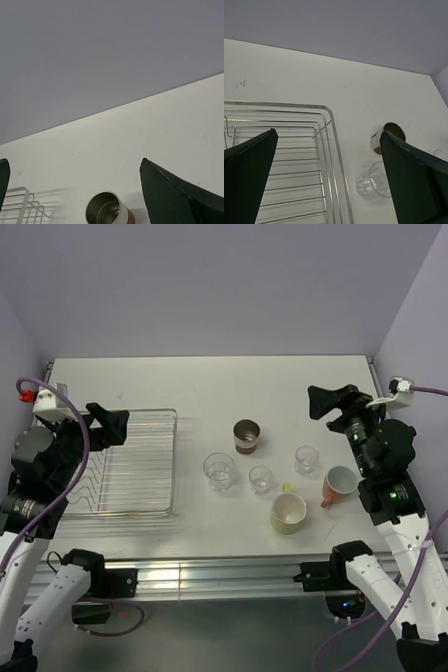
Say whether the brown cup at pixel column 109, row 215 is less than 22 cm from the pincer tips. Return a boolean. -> False
